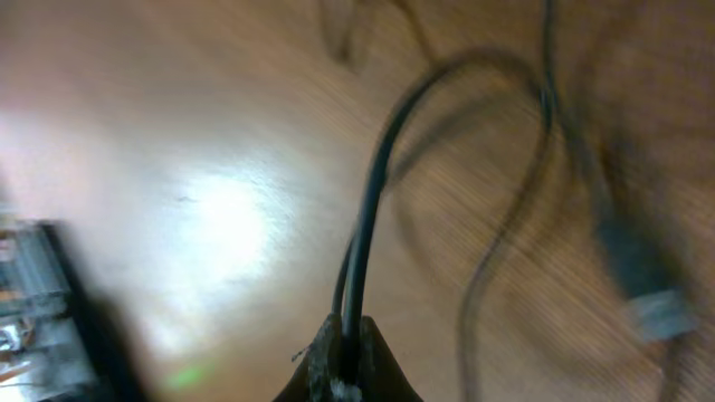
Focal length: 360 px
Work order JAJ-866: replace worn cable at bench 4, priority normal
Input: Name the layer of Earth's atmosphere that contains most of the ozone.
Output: The stratosphere
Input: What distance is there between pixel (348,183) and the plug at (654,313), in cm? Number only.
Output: 13.9
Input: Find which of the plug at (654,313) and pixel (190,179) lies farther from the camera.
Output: pixel (190,179)
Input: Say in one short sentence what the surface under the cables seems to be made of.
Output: It seems to be made of brown wood or a wood-like laminate.
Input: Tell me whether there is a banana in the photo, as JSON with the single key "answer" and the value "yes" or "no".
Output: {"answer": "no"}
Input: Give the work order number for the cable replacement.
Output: JAJ-866
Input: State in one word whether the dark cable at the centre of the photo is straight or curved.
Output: Curved
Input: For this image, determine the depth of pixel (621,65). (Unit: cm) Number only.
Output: 14.0
